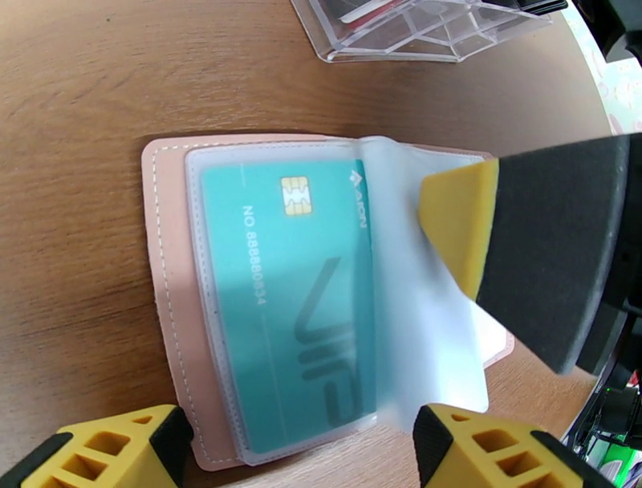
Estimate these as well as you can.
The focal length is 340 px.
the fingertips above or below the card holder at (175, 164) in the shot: below
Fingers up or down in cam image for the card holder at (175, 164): up
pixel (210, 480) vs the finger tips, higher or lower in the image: lower
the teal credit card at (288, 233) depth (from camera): 10 cm
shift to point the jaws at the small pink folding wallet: 3 cm left / 1 cm up
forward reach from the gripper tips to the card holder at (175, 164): 3 cm
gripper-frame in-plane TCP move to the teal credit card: 1 cm left / 4 cm up
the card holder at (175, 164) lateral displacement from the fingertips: 4 cm left
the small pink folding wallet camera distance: 9 cm
